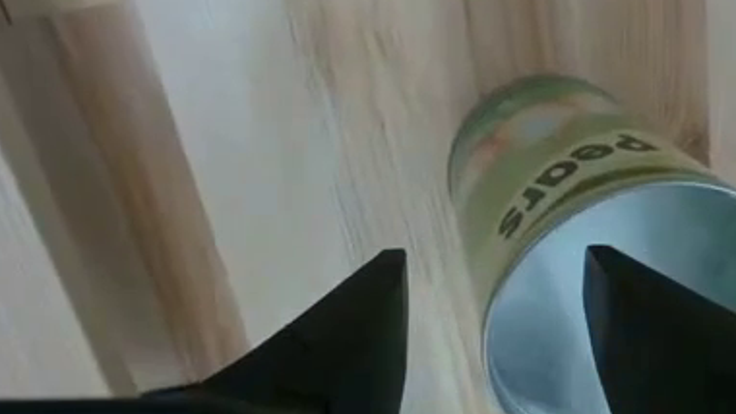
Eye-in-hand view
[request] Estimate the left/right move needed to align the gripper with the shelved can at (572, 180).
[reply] Right 0.7 inches.
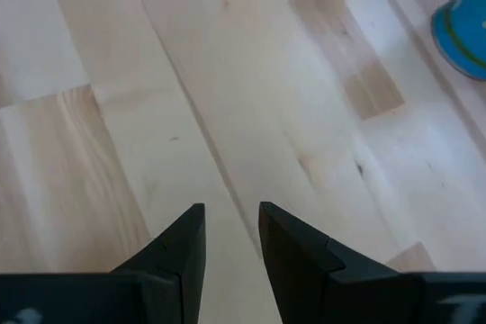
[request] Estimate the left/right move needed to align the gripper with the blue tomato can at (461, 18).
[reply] Right 6.2 inches.
